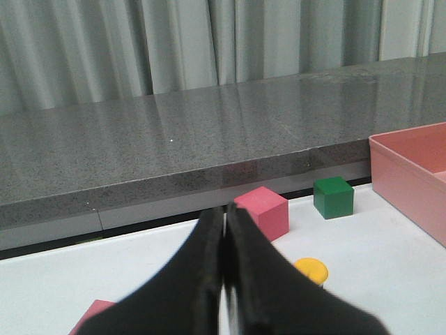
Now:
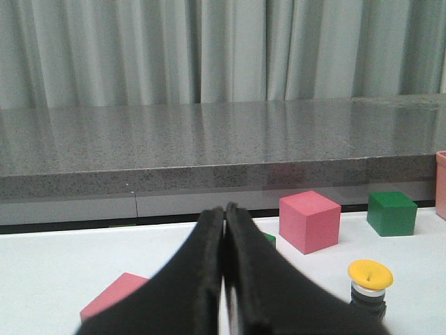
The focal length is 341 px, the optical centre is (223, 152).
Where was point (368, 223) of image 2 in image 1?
[314, 207]
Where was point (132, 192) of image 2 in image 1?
[94, 210]
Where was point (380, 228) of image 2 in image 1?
[325, 212]
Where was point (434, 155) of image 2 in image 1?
[367, 140]
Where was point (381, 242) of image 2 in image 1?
[325, 225]
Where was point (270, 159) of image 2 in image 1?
[223, 160]
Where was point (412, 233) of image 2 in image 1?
[352, 213]
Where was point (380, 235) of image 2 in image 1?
[325, 218]
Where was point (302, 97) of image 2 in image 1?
[252, 77]
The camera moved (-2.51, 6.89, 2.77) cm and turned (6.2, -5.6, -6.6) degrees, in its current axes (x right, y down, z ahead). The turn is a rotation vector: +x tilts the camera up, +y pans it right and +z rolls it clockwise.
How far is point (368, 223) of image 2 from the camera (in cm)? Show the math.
In image 1: (314, 207)
Lens distortion: small
Without the rotation = (314, 207) rotated by (-6.2, 5.6, 6.6) degrees = (344, 261)
Disparity in y = 261 − 223 = 38 px
Pixels from centre = 261 − 152 = 109 px
Depth = (focal length × move down − pixels from centre × move ahead) ÷ disparity = (341 × 6.89 − 109 × 2.77) ÷ 38 = (2349.49 − 301.93) ÷ 38 = 2047.56 ÷ 38 = 53.9 cm
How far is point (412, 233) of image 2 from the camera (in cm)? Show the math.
In image 1: (352, 213)
Lens distortion: small
Without the rotation = (352, 213) rotated by (-6.2, 5.6, 6.6) degrees = (385, 273)
Disparity in y = 273 − 233 = 40 px
Pixels from centre = 273 − 152 = 121 px
Depth = (focal length × move down − pixels from centre × move ahead) ÷ disparity = (341 × 6.89 − 121 × 2.77) ÷ 40 = (2349.49 − 335.17) ÷ 40 = 2014.32 ÷ 40 = 50.4 cm
